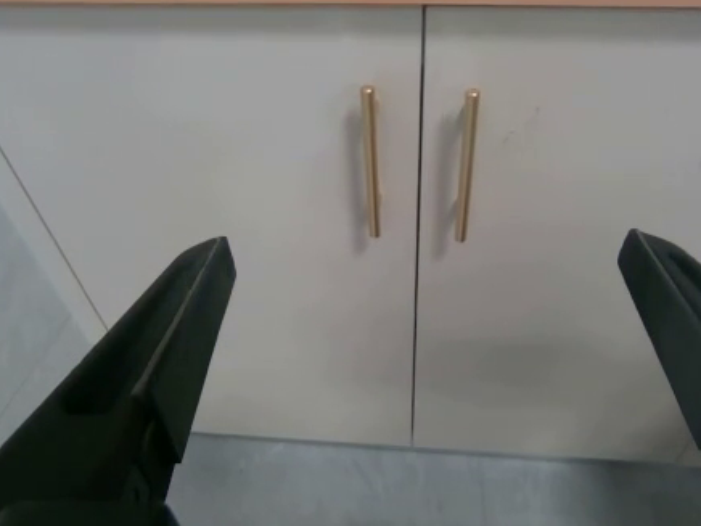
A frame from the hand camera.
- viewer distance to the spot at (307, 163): 45 cm
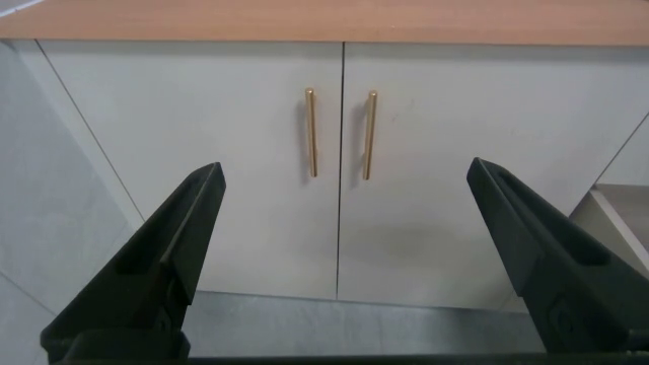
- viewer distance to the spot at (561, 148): 46 cm
